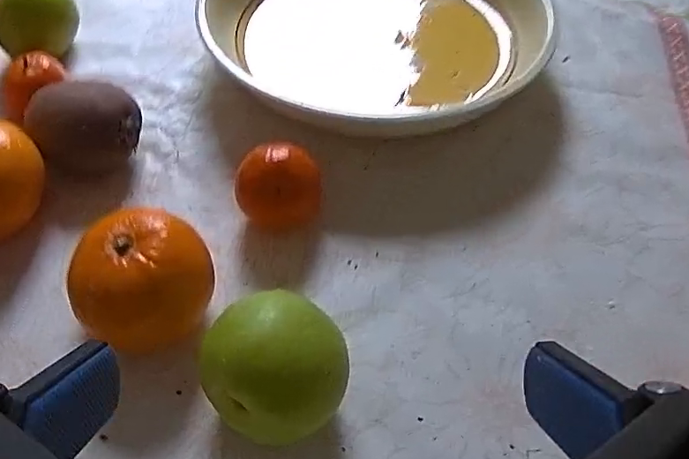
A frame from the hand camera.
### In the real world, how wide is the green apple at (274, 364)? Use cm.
5.2 centimetres

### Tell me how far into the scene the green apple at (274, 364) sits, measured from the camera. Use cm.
20.7 centimetres

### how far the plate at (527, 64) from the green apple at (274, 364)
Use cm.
20.8 centimetres

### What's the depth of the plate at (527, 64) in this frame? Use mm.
324 millimetres

